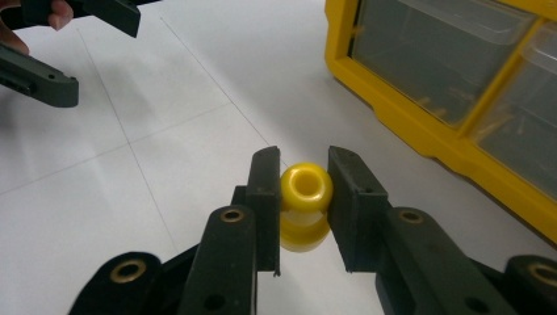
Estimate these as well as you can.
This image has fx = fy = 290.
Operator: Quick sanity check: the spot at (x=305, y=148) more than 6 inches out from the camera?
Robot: yes
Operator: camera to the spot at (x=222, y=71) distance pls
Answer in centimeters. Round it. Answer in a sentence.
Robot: The spot at (x=222, y=71) is at a depth of 29 centimeters.
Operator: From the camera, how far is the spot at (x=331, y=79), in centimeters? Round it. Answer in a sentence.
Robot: Along the camera's viewing axis, the spot at (x=331, y=79) is 28 centimeters out.
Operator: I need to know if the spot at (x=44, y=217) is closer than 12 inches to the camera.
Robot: yes
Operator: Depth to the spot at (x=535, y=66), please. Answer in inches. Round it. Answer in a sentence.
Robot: The range from the camera to the spot at (x=535, y=66) is 6 inches.
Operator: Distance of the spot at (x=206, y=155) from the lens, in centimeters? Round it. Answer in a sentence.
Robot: Seen from the camera, the spot at (x=206, y=155) lies at a depth of 22 centimeters.
